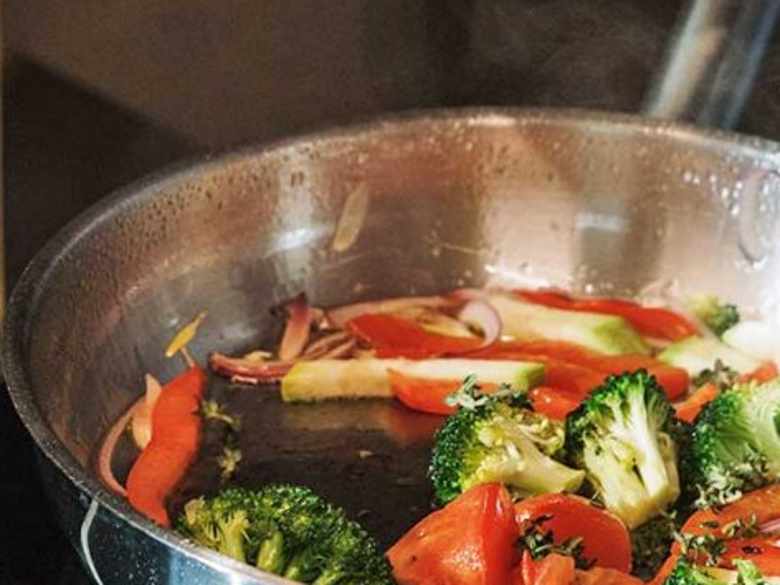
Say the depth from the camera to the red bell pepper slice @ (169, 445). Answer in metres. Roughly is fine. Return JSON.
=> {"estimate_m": 0.78}
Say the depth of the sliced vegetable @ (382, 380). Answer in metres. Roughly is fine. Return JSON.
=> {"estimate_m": 0.82}
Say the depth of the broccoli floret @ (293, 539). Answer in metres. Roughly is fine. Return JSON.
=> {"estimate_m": 0.70}
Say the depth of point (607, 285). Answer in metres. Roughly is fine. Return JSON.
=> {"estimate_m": 0.88}
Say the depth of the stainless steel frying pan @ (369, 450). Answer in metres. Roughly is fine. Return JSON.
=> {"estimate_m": 0.79}
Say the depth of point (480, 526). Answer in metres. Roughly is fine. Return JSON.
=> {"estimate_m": 0.70}
